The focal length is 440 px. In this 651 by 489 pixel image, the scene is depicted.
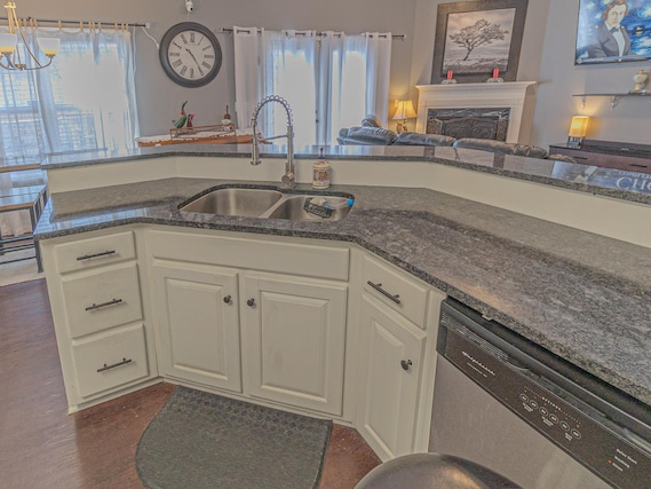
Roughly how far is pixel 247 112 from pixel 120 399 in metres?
4.27

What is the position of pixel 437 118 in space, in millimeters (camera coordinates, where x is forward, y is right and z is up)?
(6584, 1706, 1912)

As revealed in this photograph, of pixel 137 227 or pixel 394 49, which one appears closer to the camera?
pixel 137 227

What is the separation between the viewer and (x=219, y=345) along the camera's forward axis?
1946mm

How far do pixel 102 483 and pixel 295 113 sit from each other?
5.10 metres

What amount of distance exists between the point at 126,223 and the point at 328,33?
4.85 metres

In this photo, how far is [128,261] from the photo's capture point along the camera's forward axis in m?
1.90

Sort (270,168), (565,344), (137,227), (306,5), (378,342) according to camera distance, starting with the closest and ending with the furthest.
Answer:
(565,344) → (378,342) → (137,227) → (270,168) → (306,5)

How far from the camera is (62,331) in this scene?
1866 millimetres

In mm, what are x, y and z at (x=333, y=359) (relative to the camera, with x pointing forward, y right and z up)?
(1771, 33, -465)

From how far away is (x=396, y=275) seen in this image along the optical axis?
1418 millimetres

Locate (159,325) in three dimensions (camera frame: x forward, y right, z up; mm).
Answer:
(2026, -760, -373)

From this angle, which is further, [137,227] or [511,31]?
[511,31]

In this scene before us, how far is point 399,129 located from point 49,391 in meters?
5.77

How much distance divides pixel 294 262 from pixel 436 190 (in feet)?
3.00

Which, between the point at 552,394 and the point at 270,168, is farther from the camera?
the point at 270,168

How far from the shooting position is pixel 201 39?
17.1 feet

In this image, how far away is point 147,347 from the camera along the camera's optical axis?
2.07 metres

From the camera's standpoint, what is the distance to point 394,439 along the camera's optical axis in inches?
62.1

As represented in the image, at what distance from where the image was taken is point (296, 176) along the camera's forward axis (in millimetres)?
2373

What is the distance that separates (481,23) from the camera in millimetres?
6189

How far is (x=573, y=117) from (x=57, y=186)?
5763 mm

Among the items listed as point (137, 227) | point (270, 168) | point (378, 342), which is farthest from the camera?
point (270, 168)
